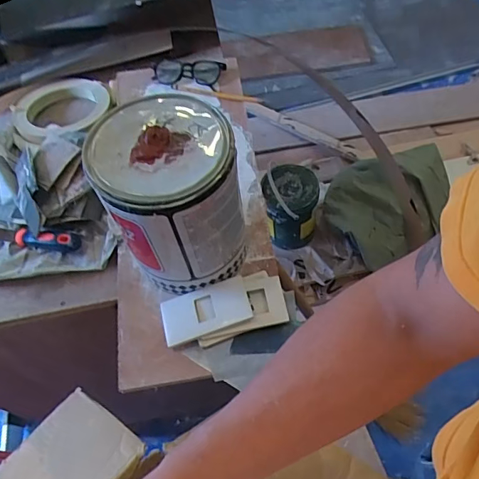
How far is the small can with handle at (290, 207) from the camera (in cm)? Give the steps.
Edges: (290, 164), (290, 250)
Physical size ≈ 25.7 cm
Size in the image = 250 − 164 = 86 px
Focal length ≈ 460 px
Depth = focal length × physical size ÷ size in the image = 460 × 25.7 ÷ 86 = 137.5 cm
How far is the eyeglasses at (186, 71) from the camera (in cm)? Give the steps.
Edges: (154, 67), (225, 71)
Physical size ≈ 12.9 cm
Size in the image = √((225 − 154)² + (71 − 67)²) = 71 px
Depth = focal length × physical size ÷ size in the image = 460 × 12.9 ÷ 71 = 83.6 cm
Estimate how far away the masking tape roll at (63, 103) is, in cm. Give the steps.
Edges: (12, 123), (111, 98)
Physical size ≈ 18.2 cm
Size in the image = √((111 − 12)² + (123 − 98)²) = 102 px
Depth = focal length × physical size ÷ size in the image = 460 × 18.2 ÷ 102 = 82.1 cm
